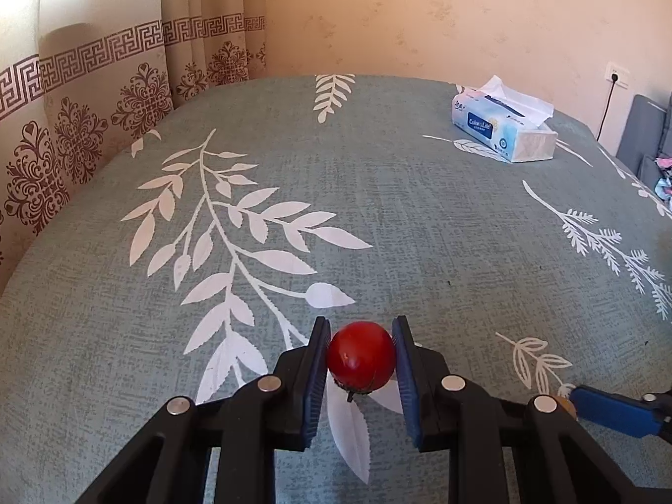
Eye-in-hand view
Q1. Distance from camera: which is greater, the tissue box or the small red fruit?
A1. the tissue box

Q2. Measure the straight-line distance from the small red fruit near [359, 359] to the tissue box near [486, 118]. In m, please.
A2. around 0.335 m

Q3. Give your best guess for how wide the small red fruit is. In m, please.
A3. around 0.025 m

